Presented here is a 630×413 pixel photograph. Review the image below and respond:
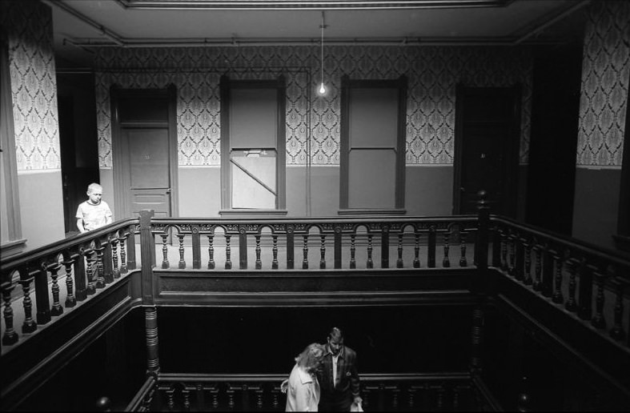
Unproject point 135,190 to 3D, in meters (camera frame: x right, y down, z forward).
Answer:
(-3.20, -0.28, 8.22)

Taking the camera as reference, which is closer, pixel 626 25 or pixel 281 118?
pixel 626 25

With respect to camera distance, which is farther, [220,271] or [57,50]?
[57,50]

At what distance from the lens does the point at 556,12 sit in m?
6.08

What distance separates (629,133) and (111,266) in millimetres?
5851

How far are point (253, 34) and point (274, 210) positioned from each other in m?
2.91

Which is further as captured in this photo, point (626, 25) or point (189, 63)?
point (189, 63)

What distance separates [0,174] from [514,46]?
25.3 feet

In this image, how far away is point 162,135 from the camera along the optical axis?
8.13m

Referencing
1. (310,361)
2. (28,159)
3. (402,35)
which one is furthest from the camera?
(402,35)

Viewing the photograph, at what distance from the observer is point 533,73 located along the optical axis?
312 inches

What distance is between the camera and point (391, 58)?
7.95m

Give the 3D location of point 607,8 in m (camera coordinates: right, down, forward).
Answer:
(3.41, -2.31, 5.38)

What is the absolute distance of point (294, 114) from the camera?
8023mm

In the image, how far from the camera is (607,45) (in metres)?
5.38

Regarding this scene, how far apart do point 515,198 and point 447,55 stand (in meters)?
2.74

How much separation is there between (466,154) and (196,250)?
16.5 feet

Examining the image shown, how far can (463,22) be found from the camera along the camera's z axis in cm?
663

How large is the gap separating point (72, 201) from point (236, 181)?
4.51 meters

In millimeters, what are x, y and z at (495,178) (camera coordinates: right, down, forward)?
(3199, -503, 8148)

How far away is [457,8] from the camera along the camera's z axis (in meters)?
5.96

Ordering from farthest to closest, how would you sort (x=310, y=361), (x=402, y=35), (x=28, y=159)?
1. (x=402, y=35)
2. (x=28, y=159)
3. (x=310, y=361)

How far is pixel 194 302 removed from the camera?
5645mm
